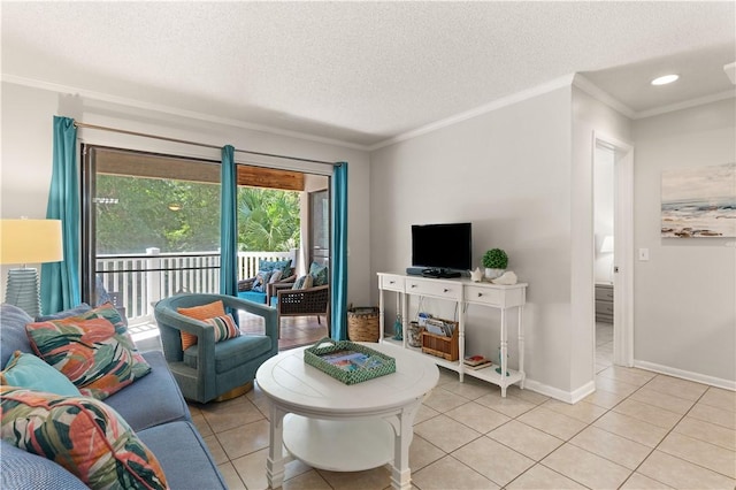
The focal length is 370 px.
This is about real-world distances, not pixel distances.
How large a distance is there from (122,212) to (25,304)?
120cm

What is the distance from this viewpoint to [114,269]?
11.3ft

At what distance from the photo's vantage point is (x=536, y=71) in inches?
109

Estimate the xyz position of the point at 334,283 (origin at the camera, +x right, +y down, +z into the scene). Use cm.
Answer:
(-43, 49, 475)

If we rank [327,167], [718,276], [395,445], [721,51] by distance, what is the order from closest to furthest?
[395,445], [721,51], [718,276], [327,167]

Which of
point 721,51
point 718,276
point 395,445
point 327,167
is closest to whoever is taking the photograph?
point 395,445

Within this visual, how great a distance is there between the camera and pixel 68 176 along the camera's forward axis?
300cm

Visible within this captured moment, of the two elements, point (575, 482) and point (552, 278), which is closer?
point (575, 482)

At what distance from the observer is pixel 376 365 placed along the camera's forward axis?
6.95ft

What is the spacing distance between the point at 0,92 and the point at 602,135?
4839 mm

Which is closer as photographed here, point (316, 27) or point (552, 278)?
point (316, 27)

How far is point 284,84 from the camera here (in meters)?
2.99

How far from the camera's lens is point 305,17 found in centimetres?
209

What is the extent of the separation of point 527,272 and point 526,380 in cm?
92

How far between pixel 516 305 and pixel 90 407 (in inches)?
115

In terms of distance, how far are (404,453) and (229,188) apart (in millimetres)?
2982

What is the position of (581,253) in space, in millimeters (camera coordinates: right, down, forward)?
(1718, 69, 3008)

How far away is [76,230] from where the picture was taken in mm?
3068

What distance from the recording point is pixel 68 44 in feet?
7.77

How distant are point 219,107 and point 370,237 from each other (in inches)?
95.1

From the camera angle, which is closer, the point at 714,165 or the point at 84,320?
the point at 84,320

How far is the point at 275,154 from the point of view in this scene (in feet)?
13.8

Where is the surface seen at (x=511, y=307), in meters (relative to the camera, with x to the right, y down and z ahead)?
(1.22, 0.53, 3.18)
